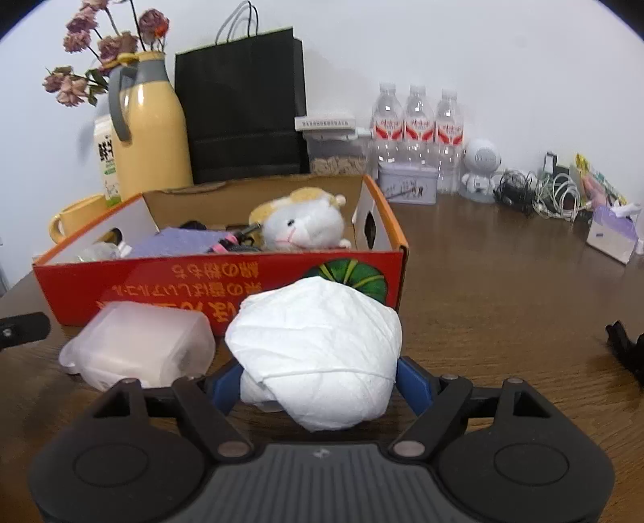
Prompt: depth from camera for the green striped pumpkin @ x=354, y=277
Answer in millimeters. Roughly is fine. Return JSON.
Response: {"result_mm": 174}

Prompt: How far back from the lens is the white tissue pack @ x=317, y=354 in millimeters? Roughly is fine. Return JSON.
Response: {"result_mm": 111}

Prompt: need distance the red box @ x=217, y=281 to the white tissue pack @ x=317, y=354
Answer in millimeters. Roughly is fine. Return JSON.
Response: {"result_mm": 98}

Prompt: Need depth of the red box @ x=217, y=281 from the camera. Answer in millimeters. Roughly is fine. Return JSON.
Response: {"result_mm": 180}

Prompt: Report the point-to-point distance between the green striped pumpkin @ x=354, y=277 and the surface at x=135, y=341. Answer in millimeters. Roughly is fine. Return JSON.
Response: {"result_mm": 138}

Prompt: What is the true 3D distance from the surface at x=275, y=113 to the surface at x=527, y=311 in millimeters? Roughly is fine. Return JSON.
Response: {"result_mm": 480}

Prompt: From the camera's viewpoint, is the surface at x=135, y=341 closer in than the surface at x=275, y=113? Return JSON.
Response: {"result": true}

